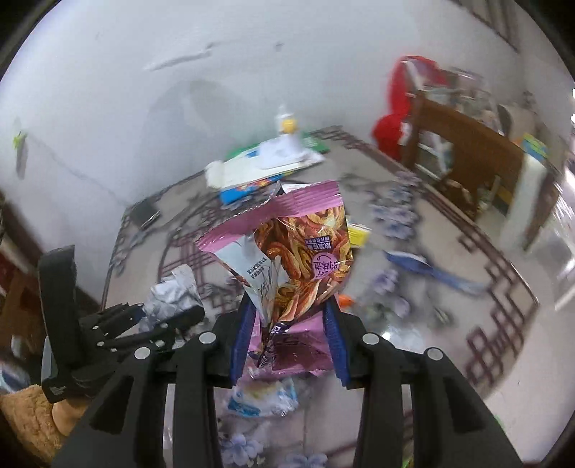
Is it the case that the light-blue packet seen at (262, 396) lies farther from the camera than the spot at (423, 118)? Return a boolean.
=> False
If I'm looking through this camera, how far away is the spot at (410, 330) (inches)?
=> 10.6
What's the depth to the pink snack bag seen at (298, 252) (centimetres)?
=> 11.2
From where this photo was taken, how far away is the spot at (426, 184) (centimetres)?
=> 46.6
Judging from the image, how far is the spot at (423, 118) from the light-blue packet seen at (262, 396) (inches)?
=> 26.6
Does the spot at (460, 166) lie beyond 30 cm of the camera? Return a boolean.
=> True
